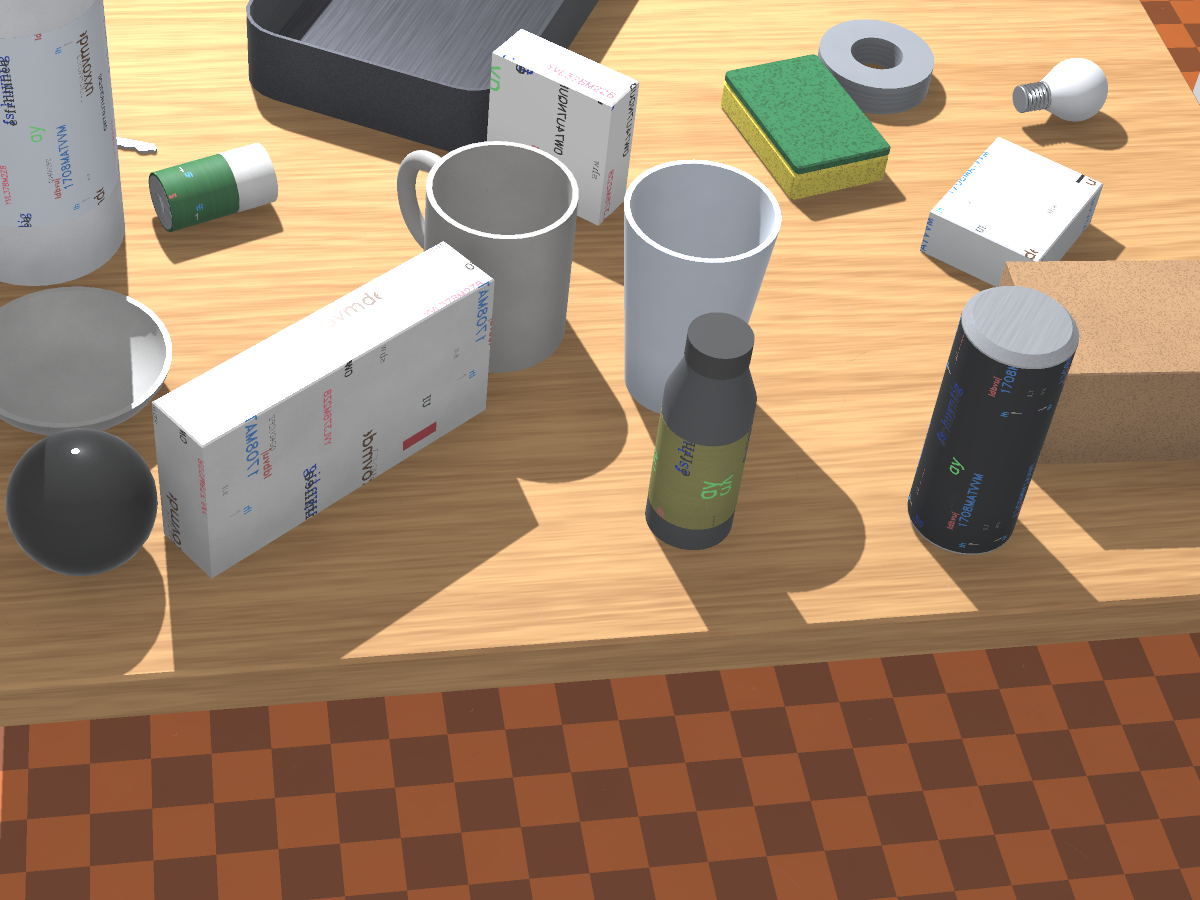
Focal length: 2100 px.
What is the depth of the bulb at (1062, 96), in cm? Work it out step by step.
Real span ~ 4.3 cm
Opposite edges: (1039, 109), (1104, 74)
Span in the image = sqrt((1104 - 1039)**2 + (109 - 74)**2) = 74 px
Distance = focal length * real span / span in the image = 2100 * 4.3 / 74 = 122.0 cm
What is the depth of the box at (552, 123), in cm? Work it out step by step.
Real span ~ 8.3 cm
Opposite edges: (490, 96), (629, 158)
Span in the image = sqrt((629 - 490)**2 + (158 - 96)**2) = 152 px
Distance = focal length * real span / span in the image = 2100 * 8.3 / 152 = 114.7 cm
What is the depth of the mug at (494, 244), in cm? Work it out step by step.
Real span ~ 11.7 cm
Opposite edges: (481, 142), (511, 371)
Span in the image = sqrt((511 - 481)**2 + (371 - 142)**2) = 231 px
Distance = focal length * real span / span in the image = 2100 * 11.7 / 231 = 106.4 cm
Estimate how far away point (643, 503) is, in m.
1.02
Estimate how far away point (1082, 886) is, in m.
1.66
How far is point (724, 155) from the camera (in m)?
1.22
